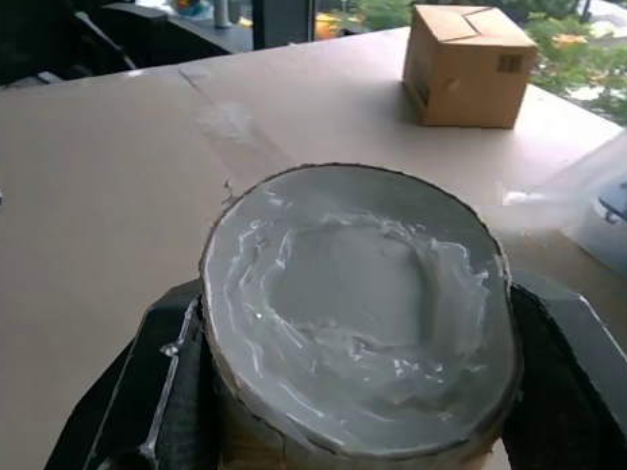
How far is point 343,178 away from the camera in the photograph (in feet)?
0.340

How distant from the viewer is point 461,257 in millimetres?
90

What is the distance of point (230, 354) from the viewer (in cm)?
7.4

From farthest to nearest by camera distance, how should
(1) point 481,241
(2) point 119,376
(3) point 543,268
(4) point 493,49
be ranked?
1. (4) point 493,49
2. (3) point 543,268
3. (1) point 481,241
4. (2) point 119,376

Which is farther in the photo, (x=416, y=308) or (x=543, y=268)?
(x=543, y=268)

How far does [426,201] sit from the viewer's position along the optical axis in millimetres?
100

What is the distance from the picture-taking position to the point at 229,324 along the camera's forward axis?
78mm

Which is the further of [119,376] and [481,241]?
[481,241]

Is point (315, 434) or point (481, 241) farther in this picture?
point (481, 241)

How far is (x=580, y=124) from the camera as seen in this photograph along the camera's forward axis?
543 millimetres

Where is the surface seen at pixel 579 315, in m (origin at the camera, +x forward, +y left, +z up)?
(0.077, -0.038, -0.011)

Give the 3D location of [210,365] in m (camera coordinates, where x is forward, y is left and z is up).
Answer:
(0.082, 0.016, -0.020)

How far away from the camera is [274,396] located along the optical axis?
0.071m

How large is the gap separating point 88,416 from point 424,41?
21.27 inches

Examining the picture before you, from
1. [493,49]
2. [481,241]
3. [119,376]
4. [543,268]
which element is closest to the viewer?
[119,376]

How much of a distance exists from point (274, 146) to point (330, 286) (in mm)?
438

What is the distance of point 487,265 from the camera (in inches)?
3.50

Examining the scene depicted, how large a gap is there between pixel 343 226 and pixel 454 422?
0.037 m

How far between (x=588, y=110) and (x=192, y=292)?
58.8 cm

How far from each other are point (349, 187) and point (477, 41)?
45.8 centimetres

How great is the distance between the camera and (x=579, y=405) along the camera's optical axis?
6.5 centimetres

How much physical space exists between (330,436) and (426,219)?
4.4 centimetres

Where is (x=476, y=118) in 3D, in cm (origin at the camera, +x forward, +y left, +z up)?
(53.6, -16.3, 11.7)
